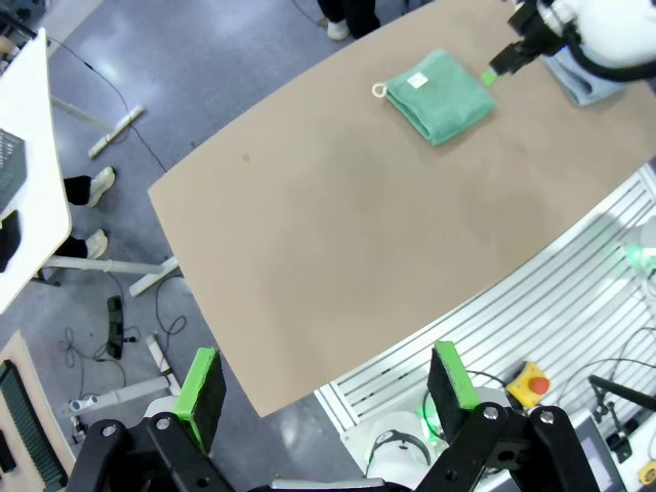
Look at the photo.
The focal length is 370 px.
The real-world distance between the pale blue-grey towel at (578, 84) and the red button at (527, 383) is approximately 25.9in.
In camera coordinates, the pale blue-grey towel at (578, 84) has a depth of 24.3in.
The camera sees the red button at (527, 383) at a depth of 26.7in.
The depth of the mint green towel at (441, 94) is 27.7in.
Pixel (273, 71) has a depth from the camera of 70.4in.
From the lens, pixel (65, 159) is about 83.2in away.
Pixel (100, 84) sits 83.0in from the camera.
